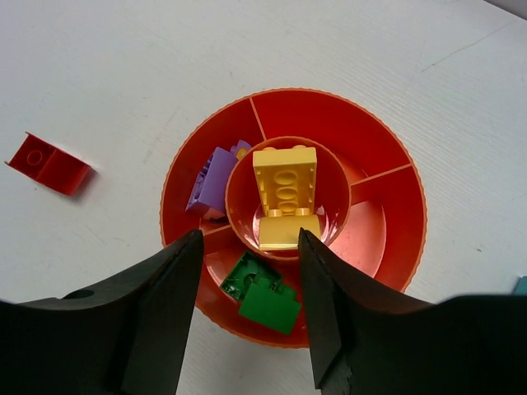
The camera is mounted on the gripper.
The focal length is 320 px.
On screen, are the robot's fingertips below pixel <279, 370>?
No.
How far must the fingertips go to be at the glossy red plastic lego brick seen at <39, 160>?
The Euclidean distance from the gripper fingertips to the glossy red plastic lego brick seen at <39, 160> is 0.223 m.
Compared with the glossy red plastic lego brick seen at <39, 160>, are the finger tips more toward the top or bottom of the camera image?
The finger tips are nearer the bottom of the camera image than the glossy red plastic lego brick seen at <39, 160>.
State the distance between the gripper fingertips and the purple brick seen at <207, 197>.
The gap from the gripper tips to the purple brick seen at <207, 197> is around 0.036 m.
